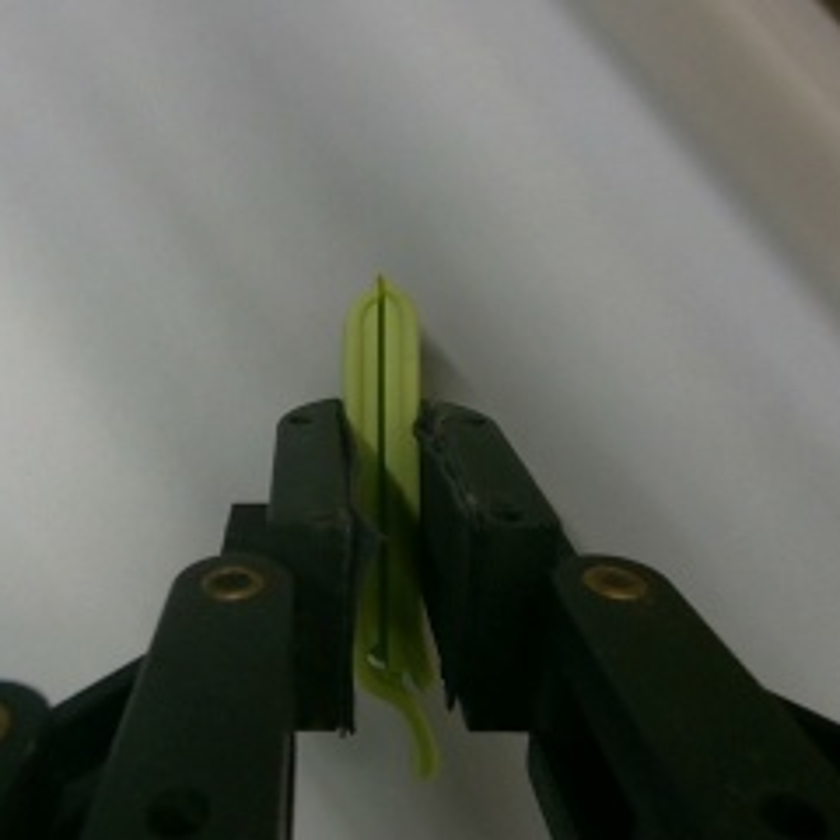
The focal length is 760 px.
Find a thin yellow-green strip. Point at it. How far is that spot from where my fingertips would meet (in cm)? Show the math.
Where the fingertips would meet: pixel (377, 463), depth ~ 11.2 cm
Thin yellow-green strip: pixel (383, 376), depth ~ 8.7 cm
Ahead = object depth - fingertip depth = 8.7 - 11.2 = -2.5 cm
Right of the fingertips ~ -0.1 cm
Down from the fingertips ~ -1.1 cm
Straight-line distance = sqrt(ahead**2 + right**2 + down**2) = sqrt((-2.5)**2 + (-0.1)**2 + (-1.1)**2) = 2.7 cm
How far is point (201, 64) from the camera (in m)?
0.140
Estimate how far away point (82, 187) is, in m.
0.134
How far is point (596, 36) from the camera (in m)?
0.147
